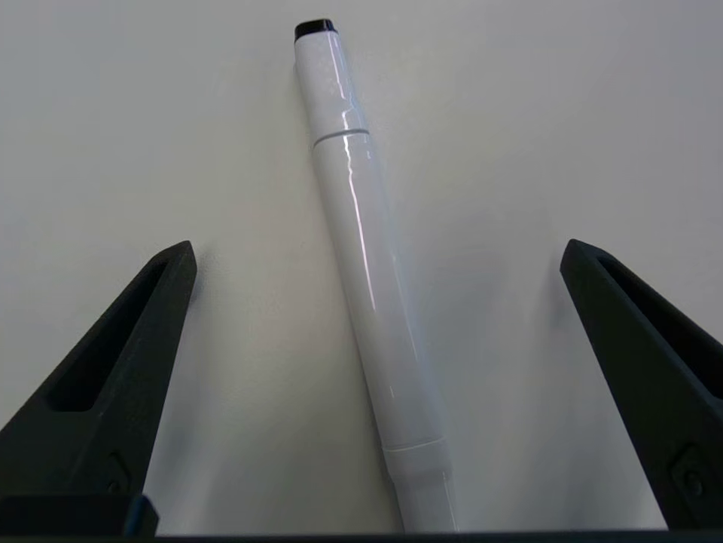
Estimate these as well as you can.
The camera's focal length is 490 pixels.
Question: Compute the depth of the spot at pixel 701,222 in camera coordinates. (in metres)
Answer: about 0.141 m

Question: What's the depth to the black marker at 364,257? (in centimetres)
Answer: about 12.5 cm

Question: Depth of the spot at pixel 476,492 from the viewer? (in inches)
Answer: about 4.9 in

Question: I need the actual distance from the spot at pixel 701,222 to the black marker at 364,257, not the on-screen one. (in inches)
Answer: about 3.9 in

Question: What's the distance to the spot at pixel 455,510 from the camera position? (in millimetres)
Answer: about 117 mm

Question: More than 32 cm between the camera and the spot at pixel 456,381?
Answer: no

